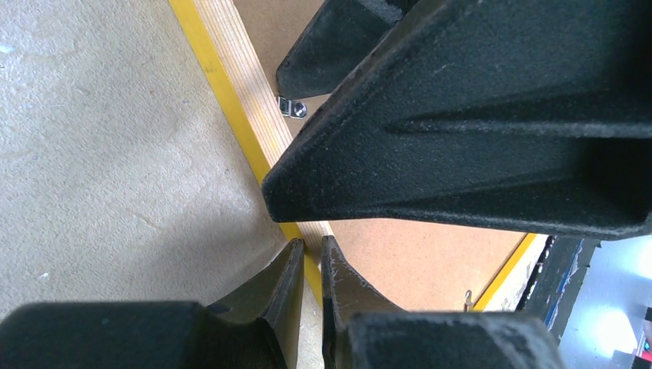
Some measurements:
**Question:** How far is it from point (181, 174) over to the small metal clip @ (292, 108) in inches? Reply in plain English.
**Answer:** Around 2.2 inches, point to point.

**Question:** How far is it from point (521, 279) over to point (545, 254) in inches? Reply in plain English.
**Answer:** Around 2.1 inches, point to point.

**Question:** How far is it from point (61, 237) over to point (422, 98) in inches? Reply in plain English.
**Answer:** Around 4.8 inches, point to point.

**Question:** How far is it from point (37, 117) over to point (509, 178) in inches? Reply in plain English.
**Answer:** Around 5.4 inches, point to point.

